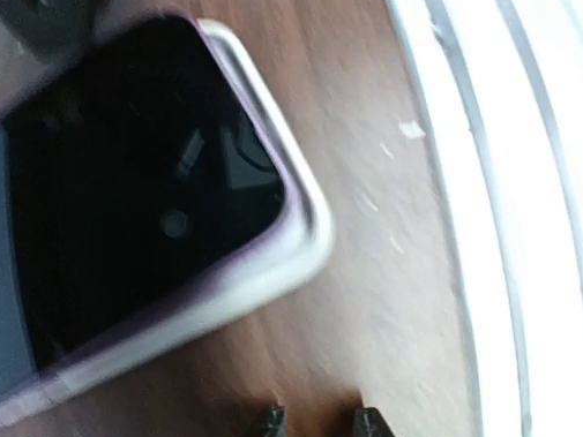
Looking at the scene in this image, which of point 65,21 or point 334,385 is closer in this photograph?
point 65,21

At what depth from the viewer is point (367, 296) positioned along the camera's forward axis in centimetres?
9.9

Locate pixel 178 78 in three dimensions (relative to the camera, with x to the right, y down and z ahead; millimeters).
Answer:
(-32, -39, 102)

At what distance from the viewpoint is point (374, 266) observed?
0.326 ft

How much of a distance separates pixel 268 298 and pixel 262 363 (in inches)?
0.70

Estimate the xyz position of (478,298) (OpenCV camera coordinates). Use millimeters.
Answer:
(52, 22, 98)

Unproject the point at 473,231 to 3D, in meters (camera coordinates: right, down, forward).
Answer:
(0.051, 0.003, 0.100)

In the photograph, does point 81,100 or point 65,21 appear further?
point 81,100

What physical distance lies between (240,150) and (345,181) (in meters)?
0.029

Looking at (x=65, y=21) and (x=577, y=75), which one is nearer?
(x=65, y=21)

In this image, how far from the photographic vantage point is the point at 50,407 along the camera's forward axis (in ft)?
0.313

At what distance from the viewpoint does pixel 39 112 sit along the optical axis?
0.104 m

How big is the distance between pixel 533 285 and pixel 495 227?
0.021 meters

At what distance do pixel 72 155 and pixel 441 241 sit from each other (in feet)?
0.354

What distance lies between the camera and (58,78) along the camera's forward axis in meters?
0.106

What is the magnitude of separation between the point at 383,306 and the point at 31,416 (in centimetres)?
11.6

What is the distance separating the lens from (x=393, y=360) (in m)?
0.096

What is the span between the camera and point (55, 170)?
0.330 ft

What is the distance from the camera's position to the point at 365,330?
3.84 inches

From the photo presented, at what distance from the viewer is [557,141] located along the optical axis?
0.102 m

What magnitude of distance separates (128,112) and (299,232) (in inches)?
2.33
